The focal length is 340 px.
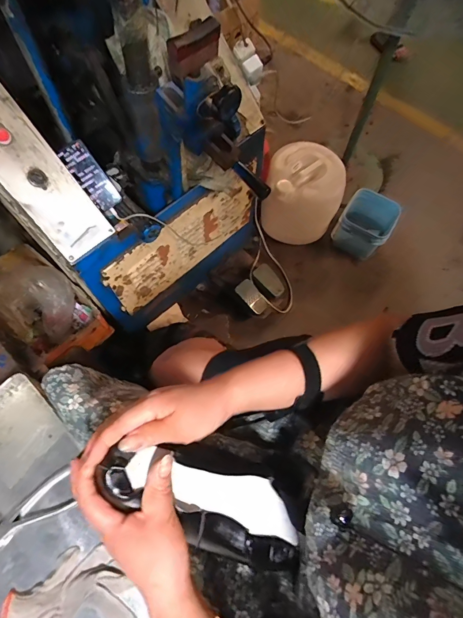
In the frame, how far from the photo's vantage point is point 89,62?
76.7 centimetres

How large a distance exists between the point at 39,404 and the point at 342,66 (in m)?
2.415

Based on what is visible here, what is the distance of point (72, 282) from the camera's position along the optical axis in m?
1.023

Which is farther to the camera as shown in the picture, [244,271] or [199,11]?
[244,271]

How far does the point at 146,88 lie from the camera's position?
674mm

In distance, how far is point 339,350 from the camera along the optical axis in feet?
1.300

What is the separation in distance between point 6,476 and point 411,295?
166.4 cm

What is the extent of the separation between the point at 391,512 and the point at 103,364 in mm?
977

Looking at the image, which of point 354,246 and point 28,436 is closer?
point 28,436

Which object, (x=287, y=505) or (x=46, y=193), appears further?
(x=46, y=193)

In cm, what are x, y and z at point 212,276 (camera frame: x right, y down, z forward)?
(-7.9, -13.4, 140.9)

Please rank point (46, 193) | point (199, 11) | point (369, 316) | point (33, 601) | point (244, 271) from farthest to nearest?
point (369, 316), point (244, 271), point (199, 11), point (46, 193), point (33, 601)

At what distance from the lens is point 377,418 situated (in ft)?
0.974

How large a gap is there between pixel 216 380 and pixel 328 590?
19.4 cm

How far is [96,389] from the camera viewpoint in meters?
0.534

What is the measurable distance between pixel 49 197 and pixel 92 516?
25.83 inches

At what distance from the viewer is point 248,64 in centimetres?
86.3

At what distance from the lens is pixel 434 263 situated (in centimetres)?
154.8

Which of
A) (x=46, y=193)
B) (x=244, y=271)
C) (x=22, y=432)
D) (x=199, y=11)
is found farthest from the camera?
(x=244, y=271)

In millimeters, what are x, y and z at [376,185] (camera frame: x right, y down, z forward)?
(719, -611, 1699)

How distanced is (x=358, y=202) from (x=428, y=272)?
1.547 ft

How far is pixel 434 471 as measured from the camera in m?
0.225

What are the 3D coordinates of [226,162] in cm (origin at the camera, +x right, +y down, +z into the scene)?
(-0.9, -26.6, 62.2)
